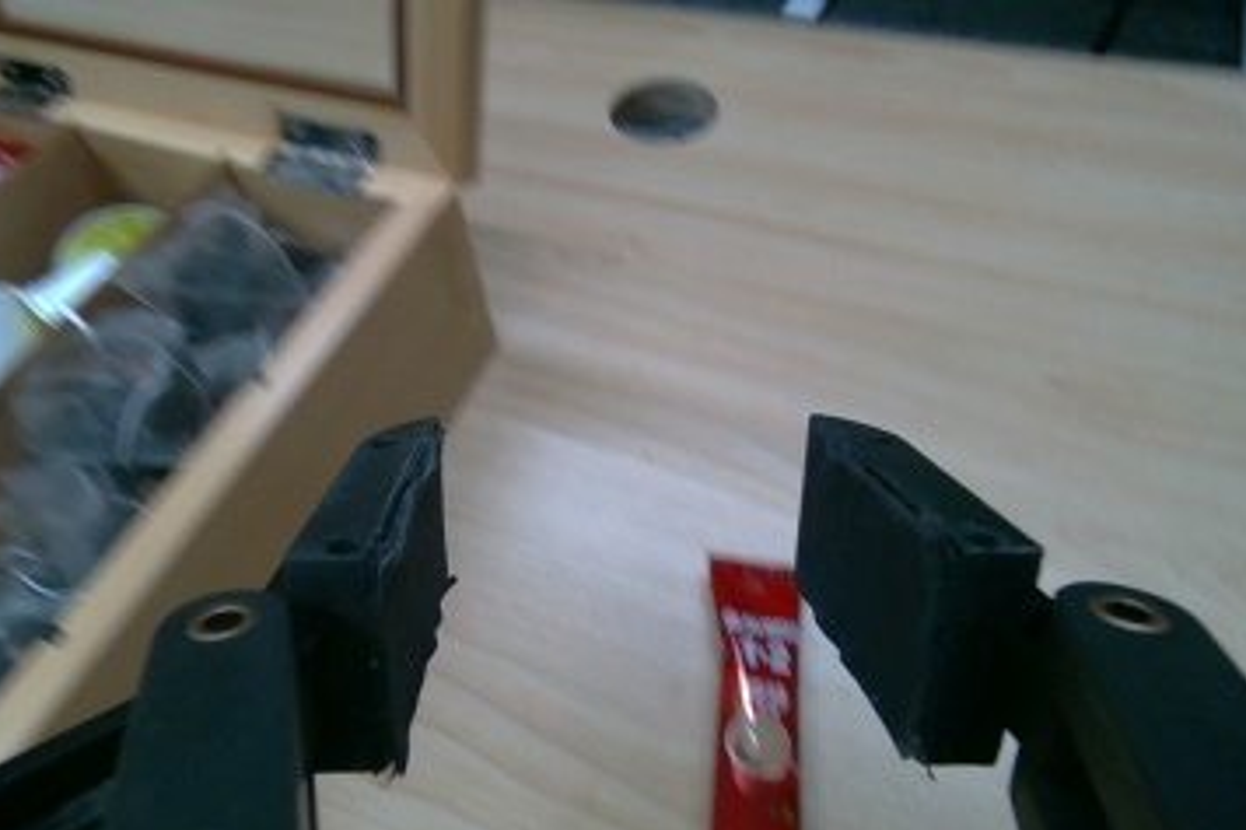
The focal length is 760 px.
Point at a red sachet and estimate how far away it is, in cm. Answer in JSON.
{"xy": [757, 604], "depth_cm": 20.6}
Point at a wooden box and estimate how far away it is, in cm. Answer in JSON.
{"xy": [208, 106], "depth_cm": 24.6}
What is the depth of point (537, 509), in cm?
24.1
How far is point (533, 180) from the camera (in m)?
0.332
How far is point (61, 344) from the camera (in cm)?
20.0
